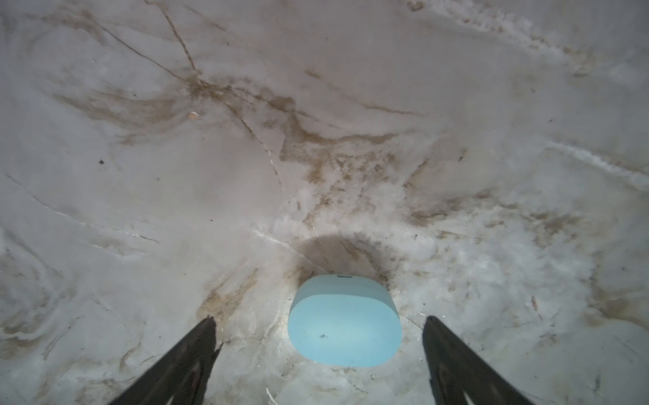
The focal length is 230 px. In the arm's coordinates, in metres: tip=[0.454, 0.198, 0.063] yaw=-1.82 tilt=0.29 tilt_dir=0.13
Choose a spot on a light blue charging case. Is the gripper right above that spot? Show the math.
Light blue charging case: at (343, 317)
Spot straight below the gripper: (325, 299)
Offset right in the image ≈ 0.009 m
Offset up in the image ≈ -0.009 m
Image right, in the arm's axes = (cos(yaw), sin(yaw)) = (cos(-1.82), sin(-1.82)) = (-0.247, -0.969)
Image up, in the arm's axes = (-sin(yaw), cos(yaw)) = (0.969, -0.247)
Move = offset right × image right + offset up × image up = 0.009 × (-0.247, -0.969) + (-0.009) × (0.969, -0.247) = (-0.011, -0.006) m
Goal = tip + move = (0.454, 0.198) + (-0.011, -0.006) = (0.443, 0.192) m
Distance to move = √((-0.011)² + (-0.006)²) = 0.013 m
Lined up (within 0.02 m)? 0.013 < 0.02, so yes
